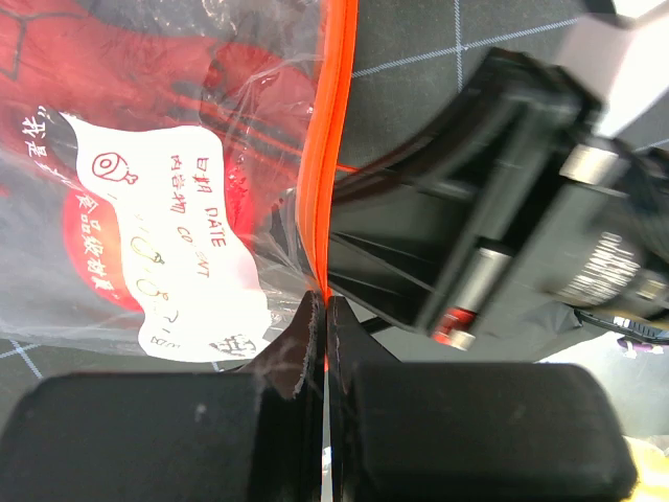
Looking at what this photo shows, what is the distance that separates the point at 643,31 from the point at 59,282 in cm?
29.5

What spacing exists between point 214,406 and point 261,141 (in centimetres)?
20.4

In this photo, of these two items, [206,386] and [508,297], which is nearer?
[206,386]

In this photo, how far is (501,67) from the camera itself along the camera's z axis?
135 millimetres

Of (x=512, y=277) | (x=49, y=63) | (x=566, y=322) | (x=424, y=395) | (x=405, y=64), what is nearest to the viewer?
(x=424, y=395)

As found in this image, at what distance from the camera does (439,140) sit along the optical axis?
0.148m

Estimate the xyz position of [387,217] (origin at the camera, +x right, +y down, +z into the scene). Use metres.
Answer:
(0.020, -0.014, 0.156)

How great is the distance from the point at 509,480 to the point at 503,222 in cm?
11.4

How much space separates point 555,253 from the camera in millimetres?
134

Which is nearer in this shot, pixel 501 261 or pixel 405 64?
pixel 501 261

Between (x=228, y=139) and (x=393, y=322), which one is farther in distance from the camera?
(x=228, y=139)

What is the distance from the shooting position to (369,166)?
17.6 centimetres

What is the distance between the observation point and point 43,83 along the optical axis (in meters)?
0.203

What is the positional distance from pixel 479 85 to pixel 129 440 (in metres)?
0.148

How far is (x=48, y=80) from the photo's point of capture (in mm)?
204

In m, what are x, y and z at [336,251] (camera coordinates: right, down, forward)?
(0.000, -0.001, 0.172)

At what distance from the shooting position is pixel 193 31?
0.212m

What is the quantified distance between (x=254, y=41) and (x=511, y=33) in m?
0.168

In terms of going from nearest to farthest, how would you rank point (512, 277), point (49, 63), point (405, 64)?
point (512, 277) < point (49, 63) < point (405, 64)

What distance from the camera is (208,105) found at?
0.218 metres

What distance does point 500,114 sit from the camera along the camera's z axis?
11.7cm

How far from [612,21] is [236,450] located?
0.145 metres

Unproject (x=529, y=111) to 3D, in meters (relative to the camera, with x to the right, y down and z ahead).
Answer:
(0.054, -0.040, 0.114)
